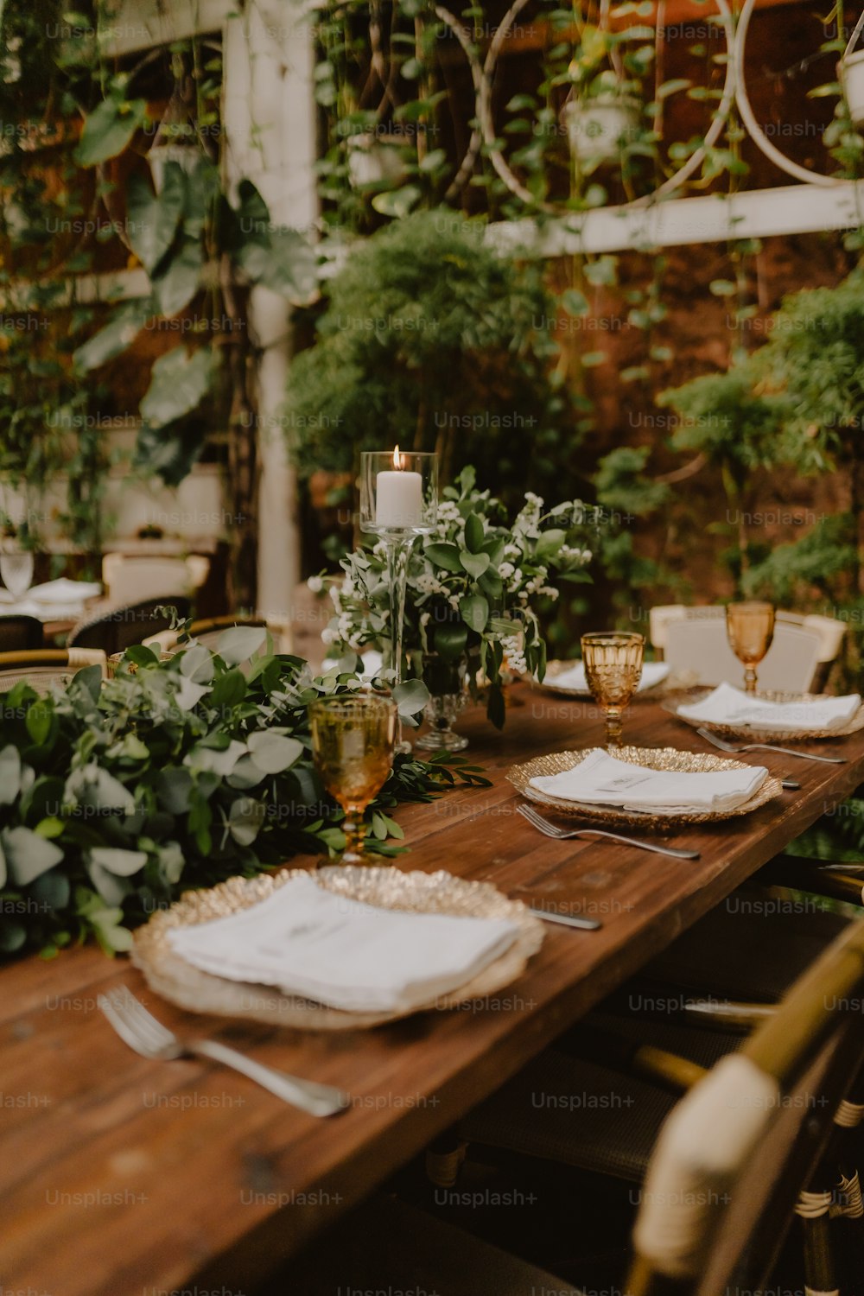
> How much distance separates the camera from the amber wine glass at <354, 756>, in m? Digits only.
1.451
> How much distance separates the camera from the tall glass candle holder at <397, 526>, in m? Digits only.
1.912
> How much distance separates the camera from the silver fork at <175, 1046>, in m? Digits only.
1.169
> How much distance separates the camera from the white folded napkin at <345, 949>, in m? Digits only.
1.268
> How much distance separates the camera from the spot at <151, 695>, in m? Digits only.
1.513
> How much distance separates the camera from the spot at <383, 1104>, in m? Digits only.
1.108
